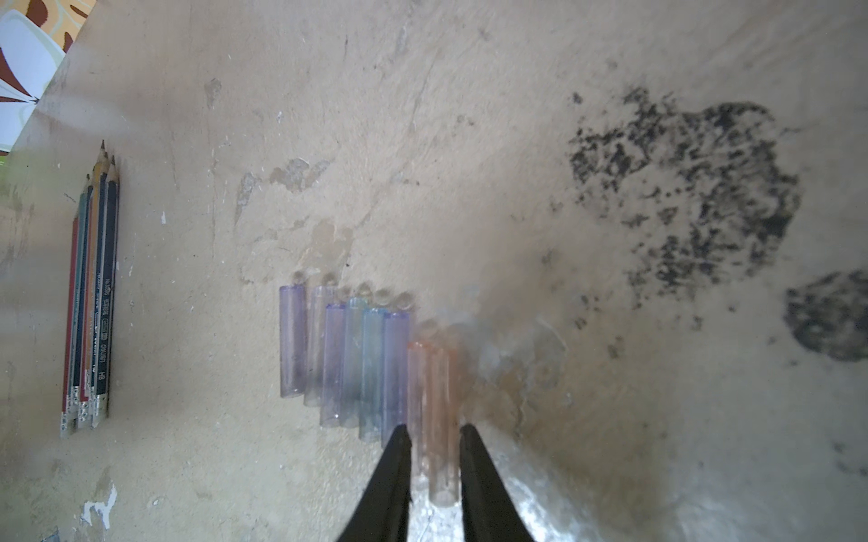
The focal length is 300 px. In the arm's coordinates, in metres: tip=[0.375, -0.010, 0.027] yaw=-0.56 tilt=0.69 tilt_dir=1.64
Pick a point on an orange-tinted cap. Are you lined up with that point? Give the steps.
Orange-tinted cap: pixel (441, 422)
Spot straight below the gripper: (451, 426)
Gap right in the image: about -0.004 m
Gap up in the image: about 0.000 m
Image right, in the arm's axes = (cos(yaw), sin(yaw)) = (cos(-0.56), sin(-0.56)) = (0.847, -0.531)
Image up, in the arm's axes = (-sin(yaw), cos(yaw)) = (0.531, 0.847)
Move = gap right * image right + gap up * image up = -0.004 * (0.847, -0.531) + 0.000 * (0.531, 0.847) = (-0.003, 0.002) m
Goal = tip + move = (0.375, -0.010) + (-0.003, 0.002) = (0.372, -0.008) m
Length of the move = sqrt((-0.003)^2 + 0.002^2) = 0.004 m
Lined up (within 0.02 m)? 0.004 < 0.02, so yes
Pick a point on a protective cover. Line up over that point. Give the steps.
Protective cover: pixel (347, 362)
Spot straight below the gripper: (451, 426)
Gap right in the image: about -0.047 m
Gap up in the image: about 0.017 m
Image right, in the arm's axes = (cos(yaw), sin(yaw)) = (cos(-0.56), sin(-0.56)) = (0.847, -0.531)
Image up, in the arm's axes = (-sin(yaw), cos(yaw)) = (0.531, 0.847)
Move = gap right * image right + gap up * image up = -0.047 * (0.847, -0.531) + 0.017 * (0.531, 0.847) = (-0.031, 0.039) m
Goal = tip + move = (0.375, -0.010) + (-0.031, 0.039) = (0.344, 0.029) m
Length of the move = sqrt((-0.031)^2 + 0.039^2) = 0.050 m
Lined up before moving (within 0.02 m)? 0.050 >= 0.02, so no
